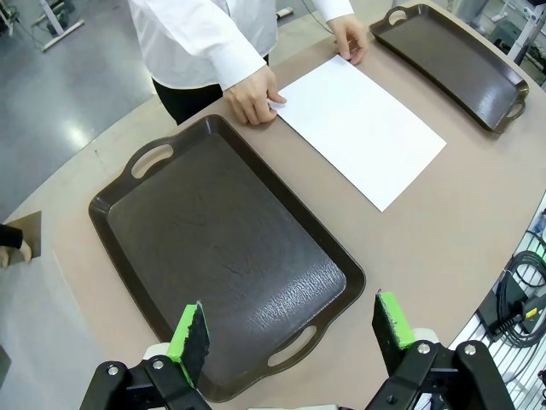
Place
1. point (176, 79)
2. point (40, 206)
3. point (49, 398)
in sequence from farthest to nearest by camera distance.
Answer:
point (40, 206) > point (49, 398) > point (176, 79)

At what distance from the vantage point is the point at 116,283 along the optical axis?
444 millimetres

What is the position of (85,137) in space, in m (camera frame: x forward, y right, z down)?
(1.507, -1.113, -0.478)

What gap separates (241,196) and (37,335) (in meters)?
1.49

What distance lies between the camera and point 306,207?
1.484ft

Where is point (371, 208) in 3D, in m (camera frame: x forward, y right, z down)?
(0.480, 0.152, -0.017)

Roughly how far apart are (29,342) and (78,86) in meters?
1.64

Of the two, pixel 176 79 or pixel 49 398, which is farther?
pixel 49 398

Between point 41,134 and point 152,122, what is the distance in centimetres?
86.9

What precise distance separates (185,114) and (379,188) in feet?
1.83

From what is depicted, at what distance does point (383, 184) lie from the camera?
493 millimetres

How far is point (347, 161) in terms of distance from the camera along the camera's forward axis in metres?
0.51

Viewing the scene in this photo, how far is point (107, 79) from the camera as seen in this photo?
5.449 feet

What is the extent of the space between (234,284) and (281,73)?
0.42m

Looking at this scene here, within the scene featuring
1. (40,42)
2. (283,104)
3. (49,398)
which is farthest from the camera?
(40,42)

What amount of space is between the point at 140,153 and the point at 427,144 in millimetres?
521

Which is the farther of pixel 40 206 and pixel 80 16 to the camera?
pixel 80 16

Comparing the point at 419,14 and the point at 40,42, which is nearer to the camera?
the point at 419,14

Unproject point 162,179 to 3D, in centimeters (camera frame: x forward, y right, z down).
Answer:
(49.9, -19.6, -6.8)

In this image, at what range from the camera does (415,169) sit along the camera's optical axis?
503 millimetres

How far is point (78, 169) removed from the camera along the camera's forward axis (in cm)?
143.9

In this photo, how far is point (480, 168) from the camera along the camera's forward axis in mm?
506

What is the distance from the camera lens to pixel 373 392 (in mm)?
388
